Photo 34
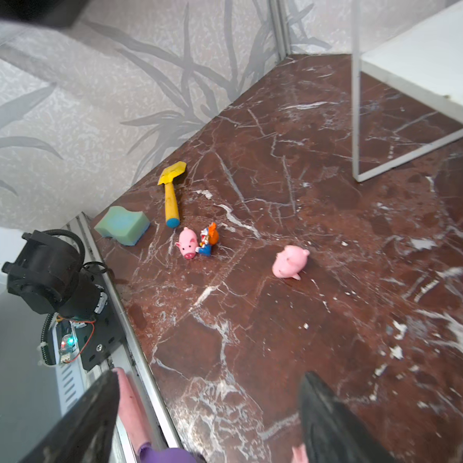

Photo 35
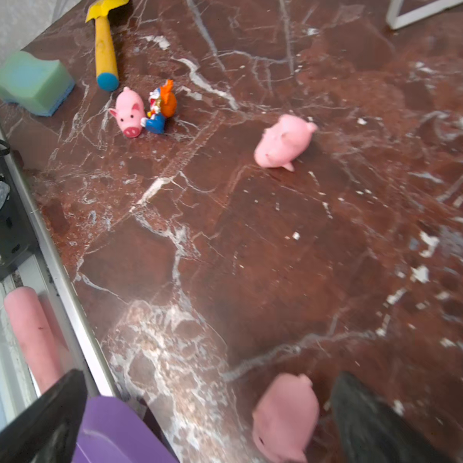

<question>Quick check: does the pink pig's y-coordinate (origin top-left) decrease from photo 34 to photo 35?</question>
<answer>yes</answer>
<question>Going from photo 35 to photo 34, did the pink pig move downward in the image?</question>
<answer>yes</answer>
